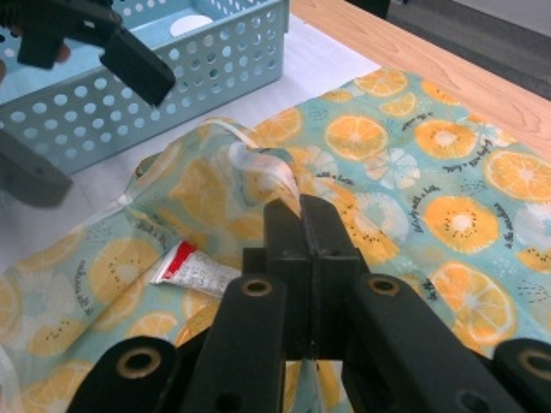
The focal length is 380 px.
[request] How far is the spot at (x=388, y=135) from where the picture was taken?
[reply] 314 millimeters
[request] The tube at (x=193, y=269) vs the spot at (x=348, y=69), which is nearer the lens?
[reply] The tube at (x=193, y=269)
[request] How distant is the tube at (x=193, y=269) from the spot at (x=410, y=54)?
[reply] 346 millimeters
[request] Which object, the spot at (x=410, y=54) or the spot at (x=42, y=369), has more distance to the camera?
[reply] The spot at (x=410, y=54)
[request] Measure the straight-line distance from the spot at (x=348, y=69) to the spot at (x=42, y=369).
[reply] 356 millimeters
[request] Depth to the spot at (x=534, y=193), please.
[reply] 269 millimeters
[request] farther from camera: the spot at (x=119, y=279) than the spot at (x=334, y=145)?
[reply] No
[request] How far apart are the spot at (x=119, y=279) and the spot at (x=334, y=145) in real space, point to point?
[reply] 193 millimeters
